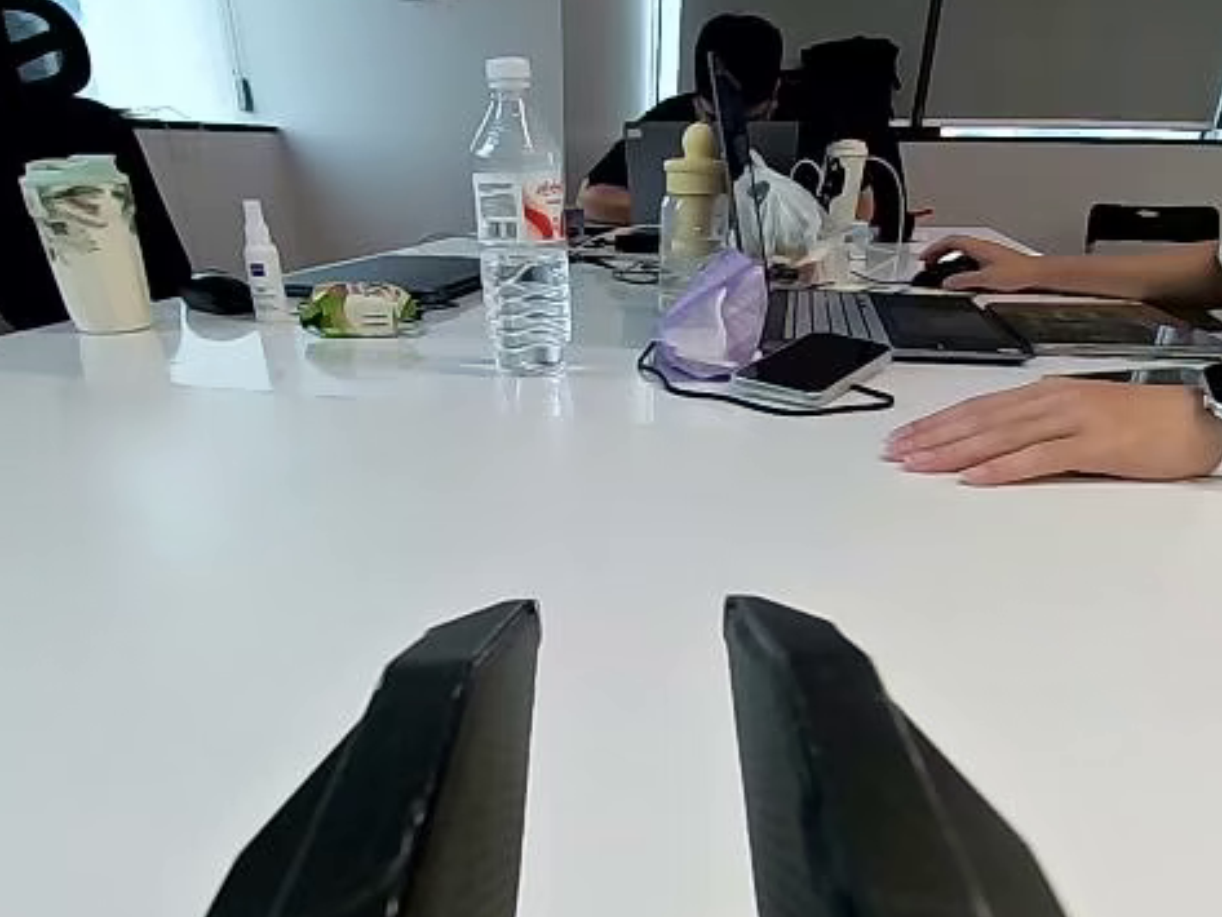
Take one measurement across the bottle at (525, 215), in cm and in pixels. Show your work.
True size ≈ 6.4 cm
Edges: (475, 219), (563, 213)
Apparent size = sqrt((563 - 475)^2 + (219 - 213)^2) = 88 px
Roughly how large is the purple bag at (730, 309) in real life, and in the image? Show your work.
True size ≈ 10.2 cm
Edges: (676, 373), (762, 273)
Apparent size = sqrt((762 - 676)^2 + (373 - 273)^2) = 132 px
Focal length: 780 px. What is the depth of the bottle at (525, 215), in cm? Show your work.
Distance from the camera = focal length * true size / apparent size = 780 * 6.4 / 88 = 56.7 cm
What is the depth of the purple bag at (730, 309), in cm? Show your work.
Distance from the camera = focal length * true size / apparent size = 780 * 10.2 / 132 = 60.3 cm
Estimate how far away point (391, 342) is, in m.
0.722
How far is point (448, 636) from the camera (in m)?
0.084
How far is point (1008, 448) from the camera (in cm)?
44.0
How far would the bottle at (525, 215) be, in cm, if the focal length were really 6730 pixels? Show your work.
Distance from the camera = focal length * true size / apparent size = 6730 * 6.4 / 88 = 489.5 cm
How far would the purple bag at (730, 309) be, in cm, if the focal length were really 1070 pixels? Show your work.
Distance from the camera = focal length * true size / apparent size = 1070 * 10.2 / 132 = 82.7 cm
